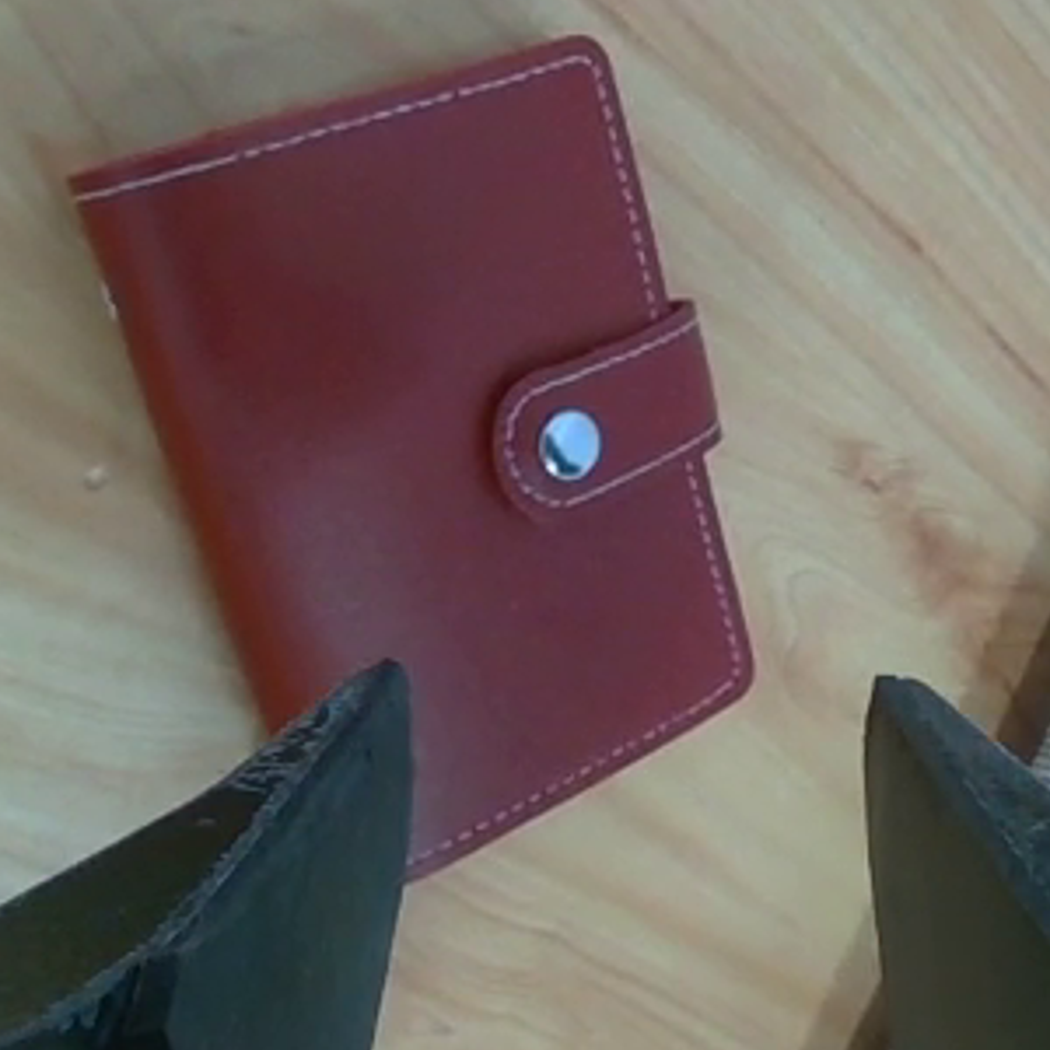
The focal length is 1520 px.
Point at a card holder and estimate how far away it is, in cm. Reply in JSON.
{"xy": [418, 428], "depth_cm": 20.4}
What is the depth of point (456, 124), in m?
0.199
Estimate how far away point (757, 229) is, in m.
0.253
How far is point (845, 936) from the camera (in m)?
0.292
